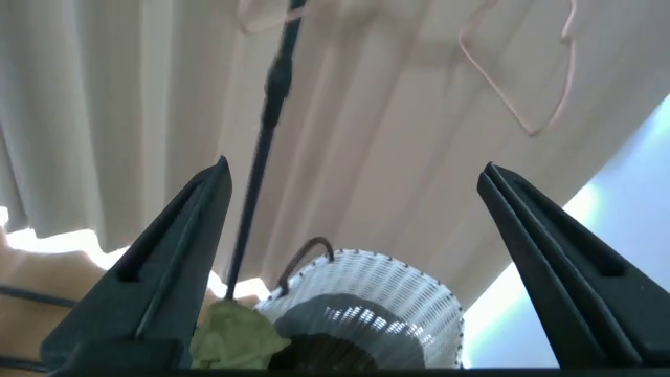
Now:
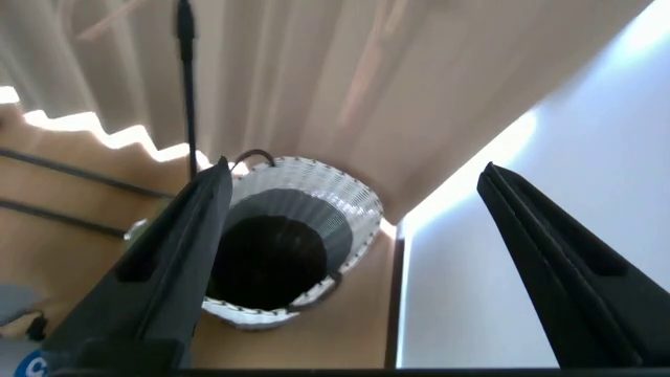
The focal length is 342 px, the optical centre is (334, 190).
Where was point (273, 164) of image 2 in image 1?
[332, 259]
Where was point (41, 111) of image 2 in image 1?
[31, 230]
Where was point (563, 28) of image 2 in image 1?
[605, 101]
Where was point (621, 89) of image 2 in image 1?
out of view
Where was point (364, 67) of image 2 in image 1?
[409, 155]
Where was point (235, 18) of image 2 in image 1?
[283, 110]
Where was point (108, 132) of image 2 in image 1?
[106, 250]
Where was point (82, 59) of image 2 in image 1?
[99, 165]
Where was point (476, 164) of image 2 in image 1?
hidden
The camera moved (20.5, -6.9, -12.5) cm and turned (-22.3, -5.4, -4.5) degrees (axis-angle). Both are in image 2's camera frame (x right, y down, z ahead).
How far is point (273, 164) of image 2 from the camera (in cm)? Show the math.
In image 1: (332, 259)
Lens distortion: small
Corrected for the turn = (332, 259) rotated by (22.3, 5.4, 4.5) degrees = (365, 125)
Parallax in x = 365 - 273 = 92 px
Pixels from centre = 365 - 334 = 31 px
Depth = (focal length × move right - pixels from centre × move ahead) / parallax = (342 × 20.5 - 31 × (-12.5)) / 92 = (7011 - (-387.5)) / 92 = 7398.5 / 92 = 80.4 cm
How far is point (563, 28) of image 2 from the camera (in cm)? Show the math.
In image 1: (605, 101)
Lens distortion: small
Corrected for the turn = (605, 101) rotated by (22.3, 5.4, 4.5) degrees = (742, -53)
Parallax in x = 742 - 563 = 179 px
Pixels from centre = 742 - 334 = 408 px
Depth = (focal length × move right - pixels from centre × move ahead) / parallax = (342 × 20.5 - 408 × (-12.5)) / 179 = (7011 - (-5100)) / 179 = 12111 / 179 = 67.7 cm
